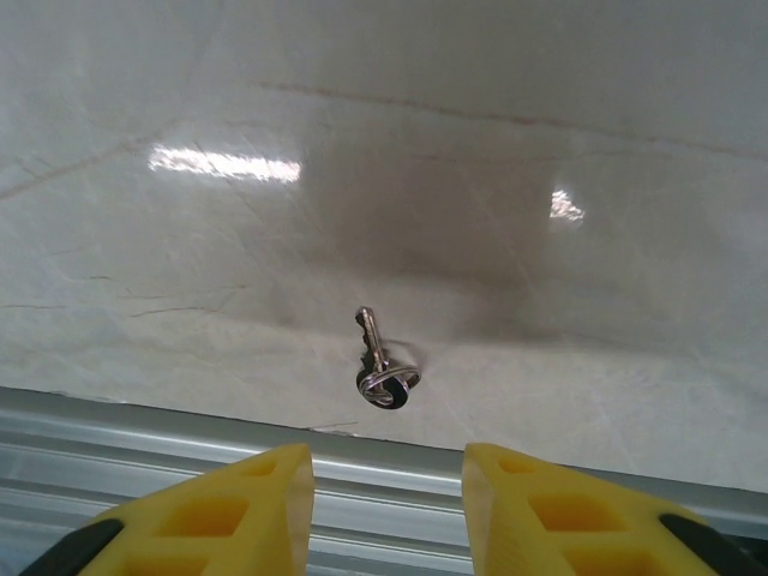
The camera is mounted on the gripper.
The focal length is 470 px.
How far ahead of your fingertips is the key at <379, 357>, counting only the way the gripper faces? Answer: 2.8 centimetres.
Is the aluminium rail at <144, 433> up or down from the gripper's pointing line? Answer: Down.
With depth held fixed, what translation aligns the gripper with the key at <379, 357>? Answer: 0.1 centimetres to the left / 0.7 centimetres up.
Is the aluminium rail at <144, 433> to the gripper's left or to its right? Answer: Left.
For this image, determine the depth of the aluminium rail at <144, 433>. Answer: 14.4 centimetres.
